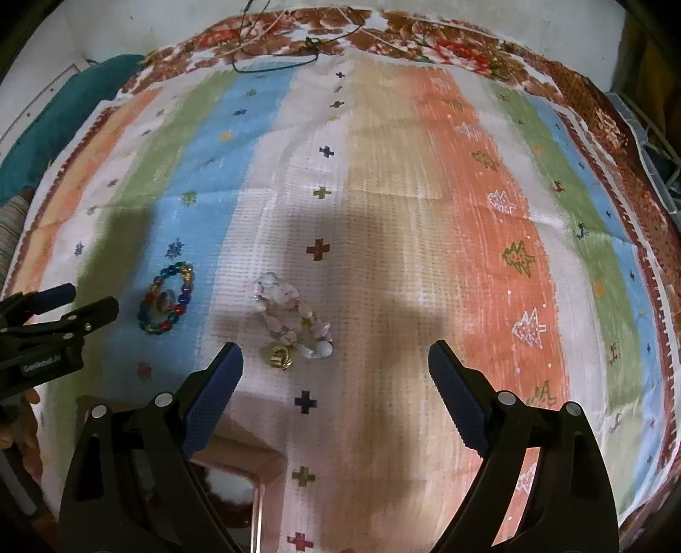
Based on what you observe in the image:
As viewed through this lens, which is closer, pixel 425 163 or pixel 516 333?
pixel 516 333

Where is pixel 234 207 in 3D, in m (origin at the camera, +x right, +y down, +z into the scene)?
(-0.100, -0.067, 0.228)

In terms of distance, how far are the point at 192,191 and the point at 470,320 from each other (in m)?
0.30

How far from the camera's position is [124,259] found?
209mm

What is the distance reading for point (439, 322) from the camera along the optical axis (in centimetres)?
18.5

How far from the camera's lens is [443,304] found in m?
0.19

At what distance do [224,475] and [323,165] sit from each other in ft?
0.93

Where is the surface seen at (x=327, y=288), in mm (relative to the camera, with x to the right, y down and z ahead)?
(-9, 7, 194)

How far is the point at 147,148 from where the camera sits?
286 mm

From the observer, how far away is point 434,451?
14.3 centimetres

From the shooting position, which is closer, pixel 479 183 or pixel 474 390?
pixel 474 390

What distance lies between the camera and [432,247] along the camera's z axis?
8.26 inches

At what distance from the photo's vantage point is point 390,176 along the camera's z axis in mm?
241

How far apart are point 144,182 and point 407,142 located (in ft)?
1.10

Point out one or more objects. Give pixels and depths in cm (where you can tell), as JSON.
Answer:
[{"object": "wooden jewelry box", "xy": [238, 472], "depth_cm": 9.0}, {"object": "colourful bracelet", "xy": [165, 300]}, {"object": "gold charm", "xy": [281, 358], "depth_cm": 17.3}]

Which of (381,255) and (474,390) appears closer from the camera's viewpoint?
(474,390)

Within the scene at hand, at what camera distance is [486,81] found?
1.252 ft

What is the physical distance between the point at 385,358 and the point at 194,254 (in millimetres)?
184
